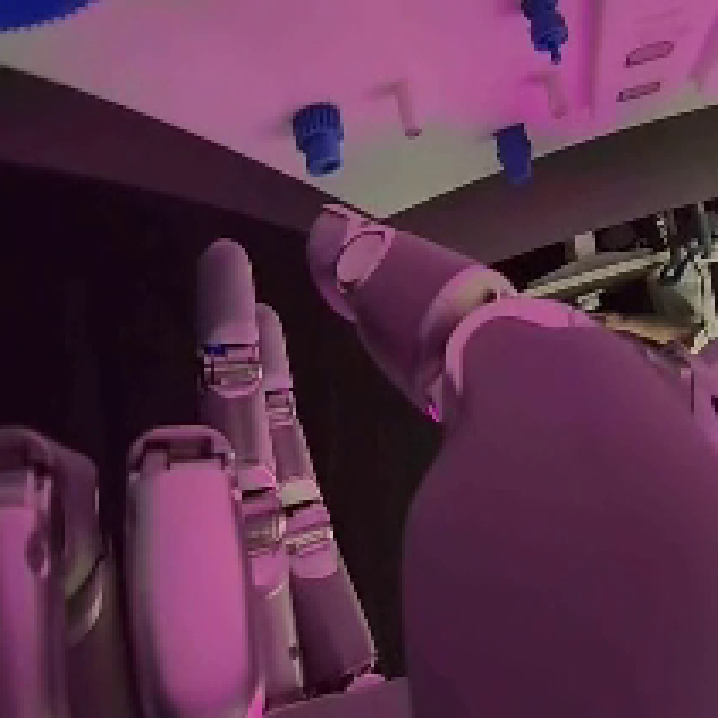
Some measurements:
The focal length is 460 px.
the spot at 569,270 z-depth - 154.8 centimetres
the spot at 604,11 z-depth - 14.5 centimetres
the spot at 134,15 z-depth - 11.6 centimetres
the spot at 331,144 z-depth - 19.7 centimetres
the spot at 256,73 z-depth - 16.2 centimetres
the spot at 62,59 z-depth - 11.9 centimetres
